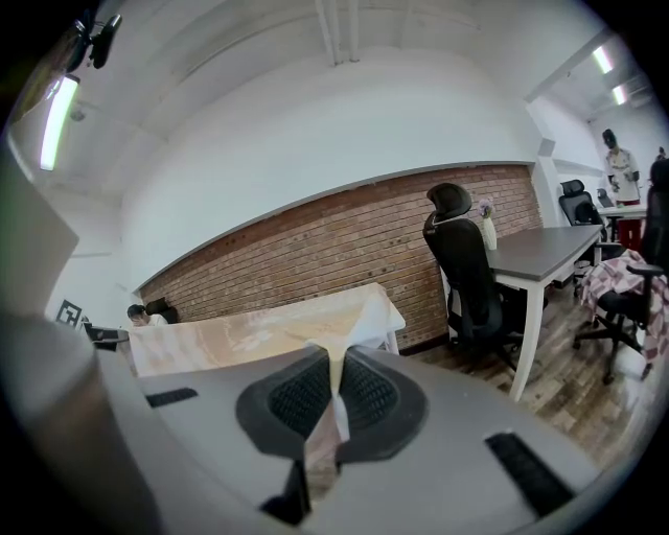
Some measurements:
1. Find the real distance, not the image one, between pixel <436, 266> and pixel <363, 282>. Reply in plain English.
Measured in 3D, the distance from pixel <436, 266> to pixel <363, 282> is 60.6 centimetres.
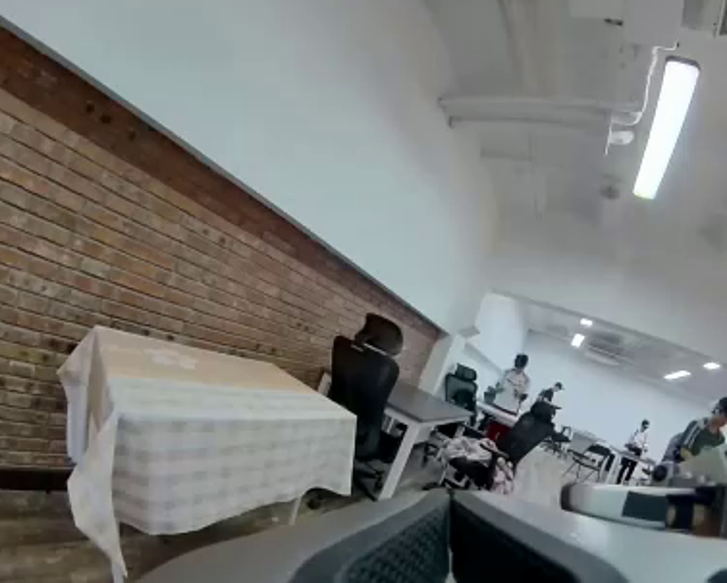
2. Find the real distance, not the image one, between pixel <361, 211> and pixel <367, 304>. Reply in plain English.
Measured in 3D, the distance from pixel <361, 211> to pixel <367, 304> is 72.4 centimetres.
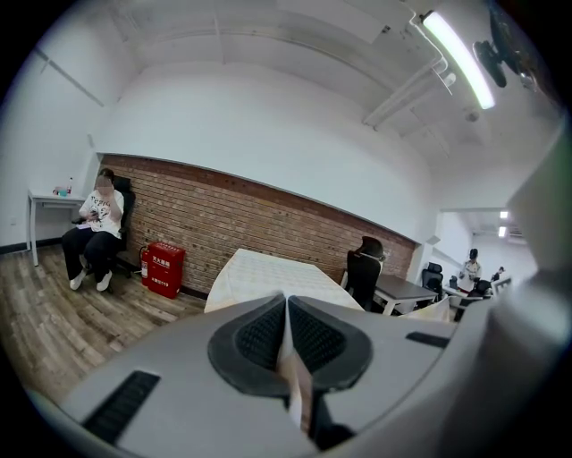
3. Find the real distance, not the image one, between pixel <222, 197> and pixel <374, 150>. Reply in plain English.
Measured in 3D, the distance from pixel <222, 197> to pixel <374, 150> is 209.9 centimetres.
